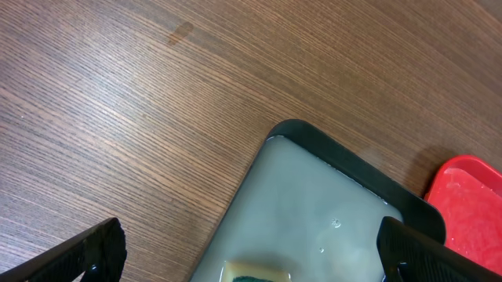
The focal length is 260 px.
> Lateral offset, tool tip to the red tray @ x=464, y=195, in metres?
0.241 to the right
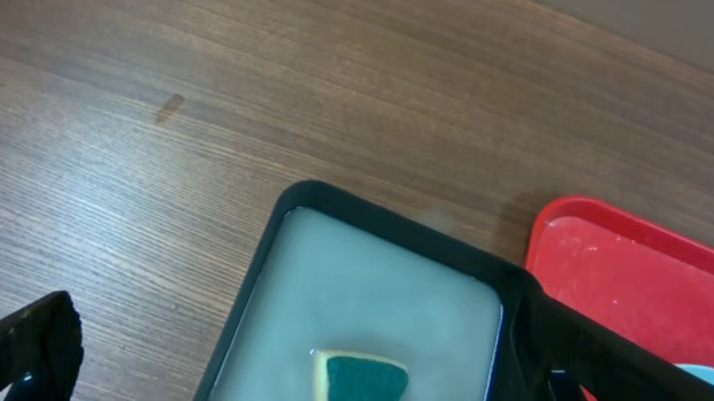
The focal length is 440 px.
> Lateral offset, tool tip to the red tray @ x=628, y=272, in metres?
0.258 to the right
